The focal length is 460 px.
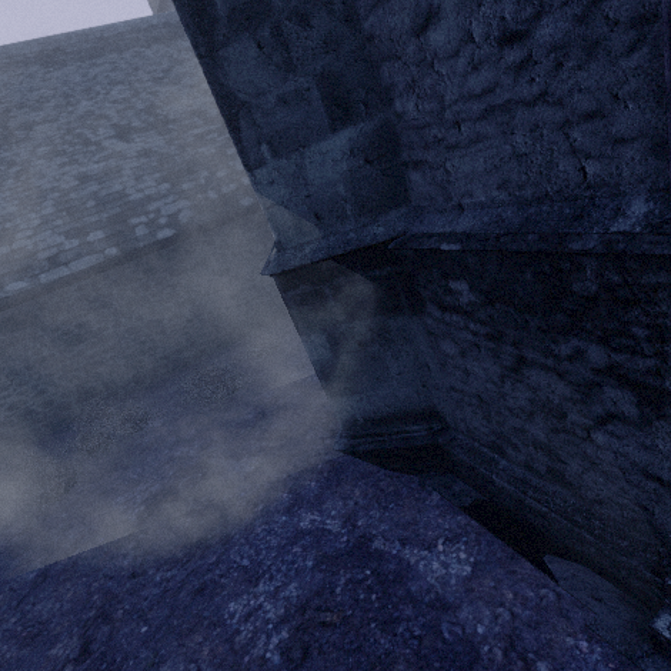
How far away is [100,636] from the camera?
14.3 ft

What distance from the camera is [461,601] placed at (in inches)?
129

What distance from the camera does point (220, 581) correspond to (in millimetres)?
4405

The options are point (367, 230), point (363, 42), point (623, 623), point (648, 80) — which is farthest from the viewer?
point (367, 230)

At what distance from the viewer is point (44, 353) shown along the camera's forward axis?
1011 centimetres

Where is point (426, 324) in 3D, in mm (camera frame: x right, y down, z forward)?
(780, -83, 3830)

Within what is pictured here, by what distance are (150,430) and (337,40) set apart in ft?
23.8

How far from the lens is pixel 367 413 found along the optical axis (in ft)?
15.5

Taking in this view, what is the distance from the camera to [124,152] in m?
12.0

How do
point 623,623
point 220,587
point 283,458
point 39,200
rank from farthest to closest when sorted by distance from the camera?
1. point 39,200
2. point 283,458
3. point 220,587
4. point 623,623

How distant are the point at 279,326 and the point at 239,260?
6.12 feet

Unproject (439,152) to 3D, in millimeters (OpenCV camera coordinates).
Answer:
(718, -1246, 3123)

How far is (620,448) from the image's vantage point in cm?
251

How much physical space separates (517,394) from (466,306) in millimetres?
726

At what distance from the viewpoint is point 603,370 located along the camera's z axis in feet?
7.79

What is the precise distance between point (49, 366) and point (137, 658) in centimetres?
790

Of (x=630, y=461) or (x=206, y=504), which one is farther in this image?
(x=206, y=504)

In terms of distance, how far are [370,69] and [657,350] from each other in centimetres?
270

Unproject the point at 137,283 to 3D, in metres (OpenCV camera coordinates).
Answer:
(-4.37, -1.14, 10.61)

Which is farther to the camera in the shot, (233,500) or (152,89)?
(152,89)

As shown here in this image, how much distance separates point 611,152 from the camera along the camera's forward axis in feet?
6.85

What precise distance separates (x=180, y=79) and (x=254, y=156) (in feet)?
40.2

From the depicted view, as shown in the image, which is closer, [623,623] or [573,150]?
[573,150]
